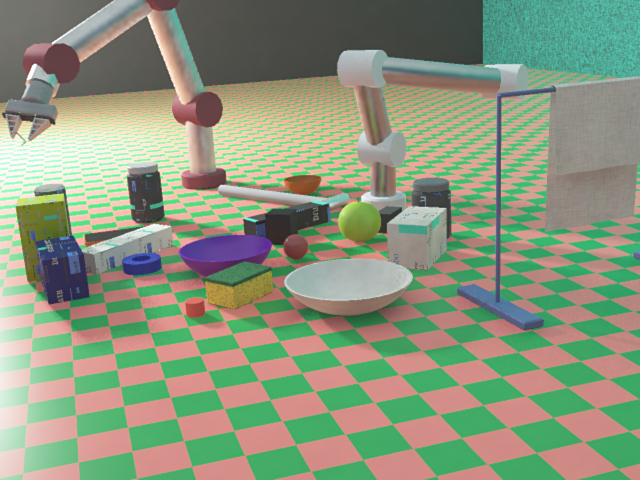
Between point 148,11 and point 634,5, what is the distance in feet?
9.226

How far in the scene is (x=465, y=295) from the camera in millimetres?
1153

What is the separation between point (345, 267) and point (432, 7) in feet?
13.720

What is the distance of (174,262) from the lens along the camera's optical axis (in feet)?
4.602

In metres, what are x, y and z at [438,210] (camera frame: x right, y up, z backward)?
(0.197, 0.049, -1.352)

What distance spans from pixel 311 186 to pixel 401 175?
282mm

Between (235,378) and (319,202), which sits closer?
(235,378)

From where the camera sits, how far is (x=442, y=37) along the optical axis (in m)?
5.146

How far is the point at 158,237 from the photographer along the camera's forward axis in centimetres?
147.3

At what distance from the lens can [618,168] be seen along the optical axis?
3.745ft

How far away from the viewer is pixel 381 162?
1.615 metres

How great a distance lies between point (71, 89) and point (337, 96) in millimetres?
1648

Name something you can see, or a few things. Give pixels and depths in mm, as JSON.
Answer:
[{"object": "cylinder", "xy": [195, 307], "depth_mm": 1138}]

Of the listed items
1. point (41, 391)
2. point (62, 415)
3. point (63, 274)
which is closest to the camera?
point (62, 415)

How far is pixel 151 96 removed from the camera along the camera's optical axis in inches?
170.97

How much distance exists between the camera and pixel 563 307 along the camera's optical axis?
1.104 m

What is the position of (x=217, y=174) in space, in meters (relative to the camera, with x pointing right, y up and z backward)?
(-0.250, 0.160, -1.977)

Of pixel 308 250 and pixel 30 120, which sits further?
pixel 30 120
